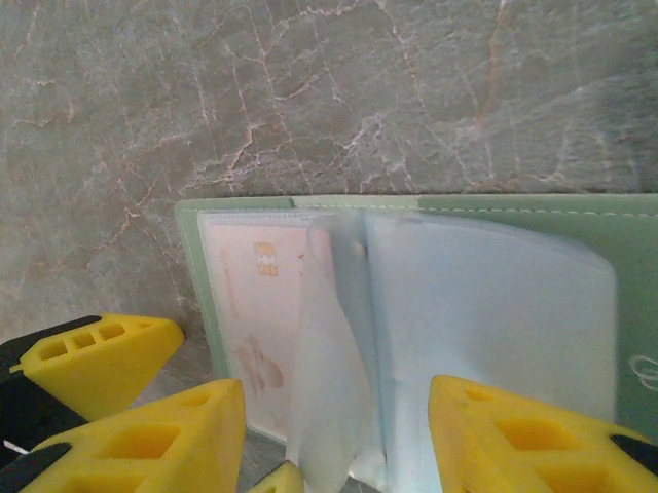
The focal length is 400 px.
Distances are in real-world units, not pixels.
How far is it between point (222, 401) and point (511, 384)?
0.238ft

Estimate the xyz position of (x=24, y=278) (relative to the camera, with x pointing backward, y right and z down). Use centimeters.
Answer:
(-35.6, -27.6, 3.2)

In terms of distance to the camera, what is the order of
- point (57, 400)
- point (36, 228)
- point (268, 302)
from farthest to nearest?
point (36, 228)
point (57, 400)
point (268, 302)

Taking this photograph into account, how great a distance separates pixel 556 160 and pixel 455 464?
65mm

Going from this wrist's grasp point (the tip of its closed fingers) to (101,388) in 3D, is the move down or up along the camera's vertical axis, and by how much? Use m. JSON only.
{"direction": "down", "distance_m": 0.031}

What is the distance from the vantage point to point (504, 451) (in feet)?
0.198

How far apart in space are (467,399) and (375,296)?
49mm

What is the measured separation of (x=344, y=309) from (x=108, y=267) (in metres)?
0.181

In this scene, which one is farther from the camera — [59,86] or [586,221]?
[59,86]

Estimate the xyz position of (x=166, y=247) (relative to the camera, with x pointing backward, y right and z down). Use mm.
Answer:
(-191, -80, 2)

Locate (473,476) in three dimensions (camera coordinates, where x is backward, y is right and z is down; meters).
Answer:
(-0.066, 0.023, 0.039)

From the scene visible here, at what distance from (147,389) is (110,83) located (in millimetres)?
179

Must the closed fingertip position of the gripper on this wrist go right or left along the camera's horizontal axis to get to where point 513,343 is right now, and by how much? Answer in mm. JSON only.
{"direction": "right", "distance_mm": 45}

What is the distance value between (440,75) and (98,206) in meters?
0.206

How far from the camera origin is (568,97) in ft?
0.264

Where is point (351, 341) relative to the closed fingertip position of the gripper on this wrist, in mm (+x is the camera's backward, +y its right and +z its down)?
(-26, 5, -6)

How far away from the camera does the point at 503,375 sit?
4.10 inches

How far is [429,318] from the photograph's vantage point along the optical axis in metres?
0.113

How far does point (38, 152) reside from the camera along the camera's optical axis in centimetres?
25.9

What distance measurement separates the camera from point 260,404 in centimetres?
16.0

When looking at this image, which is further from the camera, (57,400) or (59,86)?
(59,86)

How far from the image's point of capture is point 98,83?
19.0 cm

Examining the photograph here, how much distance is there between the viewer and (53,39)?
206mm

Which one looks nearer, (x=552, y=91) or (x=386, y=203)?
(x=552, y=91)

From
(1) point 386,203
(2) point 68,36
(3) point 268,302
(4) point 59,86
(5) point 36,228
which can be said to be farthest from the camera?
(5) point 36,228

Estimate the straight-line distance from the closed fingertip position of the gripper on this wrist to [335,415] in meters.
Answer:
0.036

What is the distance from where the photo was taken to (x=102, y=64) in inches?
7.25
